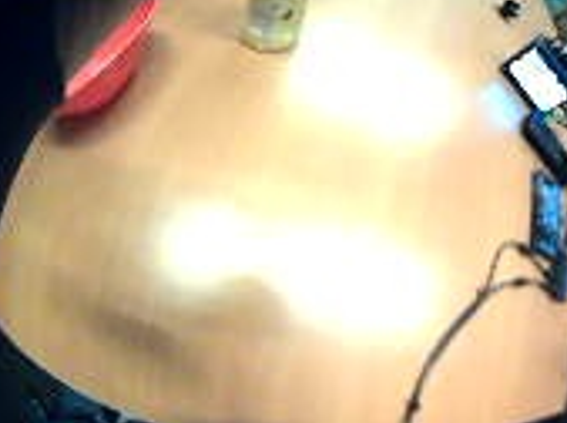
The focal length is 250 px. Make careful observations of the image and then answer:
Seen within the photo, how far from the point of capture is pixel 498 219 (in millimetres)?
302

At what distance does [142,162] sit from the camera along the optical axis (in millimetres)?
291

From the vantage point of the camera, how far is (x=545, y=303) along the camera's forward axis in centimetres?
28.1

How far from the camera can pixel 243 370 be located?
24.9cm

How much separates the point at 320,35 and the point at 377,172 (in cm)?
24.2

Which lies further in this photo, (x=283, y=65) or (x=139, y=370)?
(x=283, y=65)

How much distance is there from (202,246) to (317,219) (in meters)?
0.13

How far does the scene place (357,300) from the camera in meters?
0.27

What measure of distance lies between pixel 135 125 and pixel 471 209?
46.8 centimetres

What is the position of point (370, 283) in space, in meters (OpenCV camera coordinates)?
(0.099, 0.084, 0.276)

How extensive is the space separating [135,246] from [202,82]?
0.22m

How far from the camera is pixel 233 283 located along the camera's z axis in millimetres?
268

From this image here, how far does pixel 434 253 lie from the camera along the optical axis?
287 mm

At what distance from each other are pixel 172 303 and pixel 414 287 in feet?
0.93

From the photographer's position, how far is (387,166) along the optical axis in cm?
30.7

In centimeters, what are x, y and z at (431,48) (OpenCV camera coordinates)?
(24.0, -30.7, 36.3)

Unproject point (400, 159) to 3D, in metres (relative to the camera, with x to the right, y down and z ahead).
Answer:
(0.150, -0.073, 0.310)

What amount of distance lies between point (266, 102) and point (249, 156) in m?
0.08

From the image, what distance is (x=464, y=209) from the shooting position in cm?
30.2
